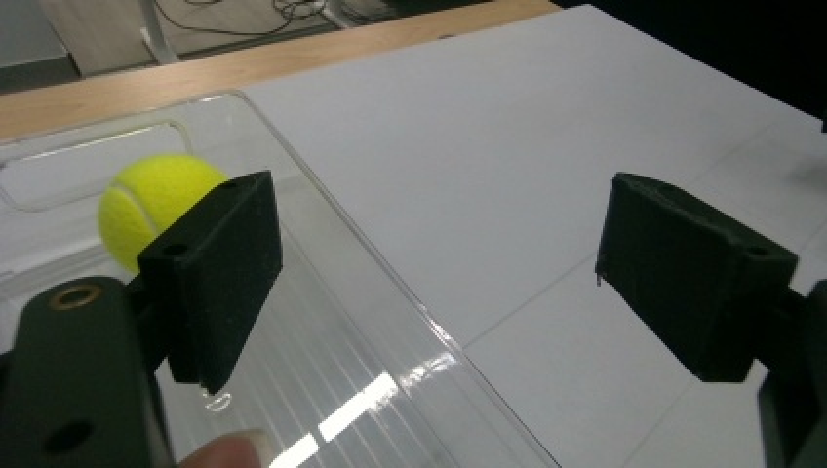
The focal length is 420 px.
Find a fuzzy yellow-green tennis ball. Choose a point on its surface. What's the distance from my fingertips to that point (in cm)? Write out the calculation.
Where the fingertips would meet: pixel (432, 215), depth ≈ 10.8 cm
Fuzzy yellow-green tennis ball: pixel (157, 190), depth ≈ 19.5 cm
Forward = object depth - fingertip depth = 19.5 - 10.8 = 8.7 cm
Right of the fingertips ≈ -12.4 cm
Down from the fingertips ≈ -1.6 cm
Straight-line distance = sqrt(forward^2 + right^2 + down^2) = sqrt(8.7^2 + (-12.4)^2 + (-1.6)^2) = 15.2 cm
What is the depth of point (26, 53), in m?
1.339
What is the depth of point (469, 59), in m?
0.465
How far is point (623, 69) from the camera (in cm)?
50.7
